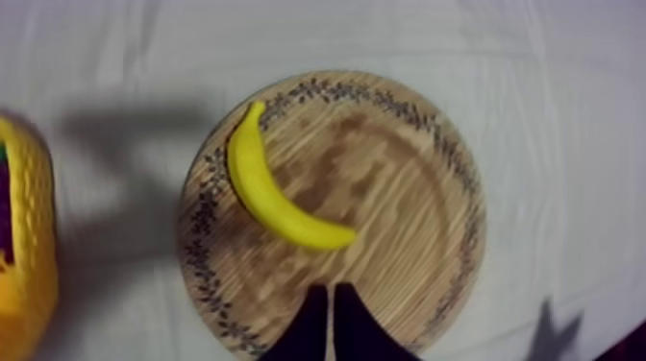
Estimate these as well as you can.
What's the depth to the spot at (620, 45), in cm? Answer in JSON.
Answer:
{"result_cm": 43.2}
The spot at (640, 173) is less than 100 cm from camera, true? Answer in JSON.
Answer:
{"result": true}
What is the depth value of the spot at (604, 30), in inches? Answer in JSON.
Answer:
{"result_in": 16.7}
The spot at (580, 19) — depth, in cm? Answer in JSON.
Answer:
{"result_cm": 41.2}
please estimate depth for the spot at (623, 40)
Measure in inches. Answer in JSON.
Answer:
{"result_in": 17.1}
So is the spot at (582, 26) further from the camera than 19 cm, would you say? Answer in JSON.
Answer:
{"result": true}
